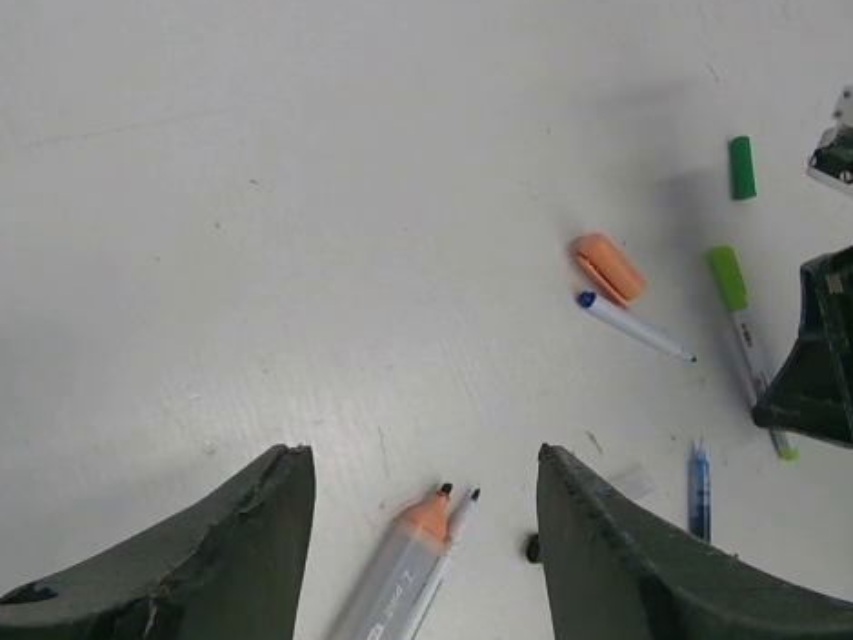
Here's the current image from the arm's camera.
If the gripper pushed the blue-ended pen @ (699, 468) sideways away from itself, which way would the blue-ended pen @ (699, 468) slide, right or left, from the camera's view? right
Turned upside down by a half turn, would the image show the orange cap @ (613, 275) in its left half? yes
